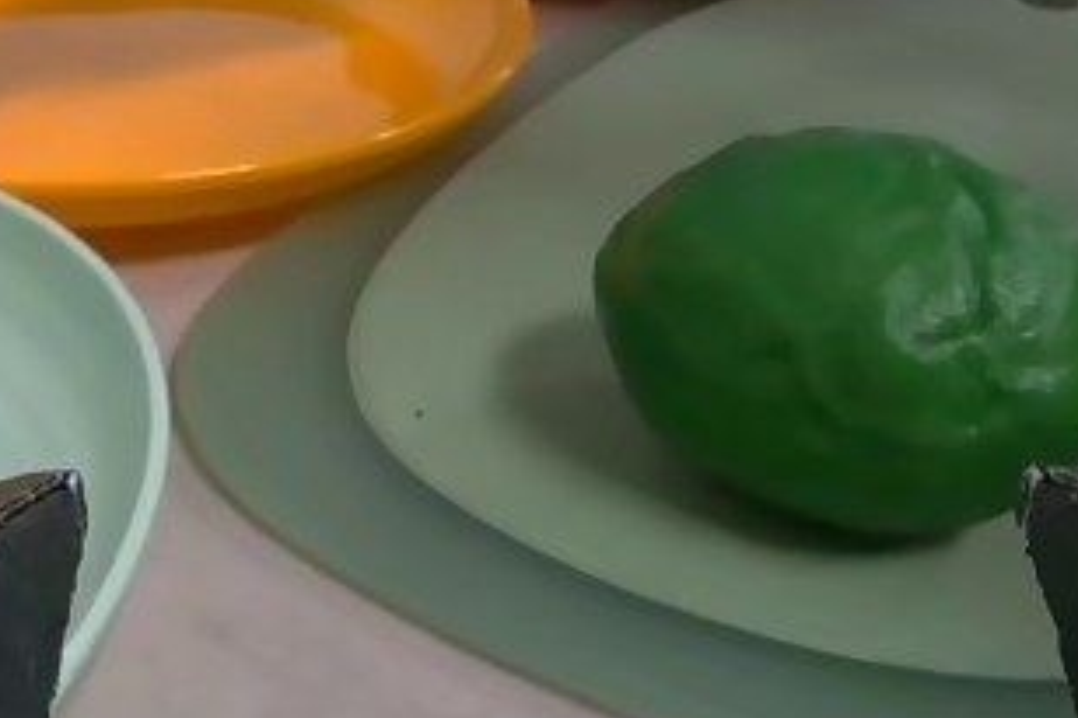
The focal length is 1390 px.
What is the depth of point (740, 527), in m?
0.19
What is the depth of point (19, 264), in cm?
21.4
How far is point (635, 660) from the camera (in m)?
0.17
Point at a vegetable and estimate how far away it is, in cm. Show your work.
Location: (855, 320)
Edges: (772, 502), (949, 148)
Size in the image = sqrt((949 - 772)**2 + (502 - 148)**2) = 396 px
Physical size ~ 5.1 cm
Depth = focal length * physical size / size in the image = 1390 * 5.1 / 396 = 17.9 cm
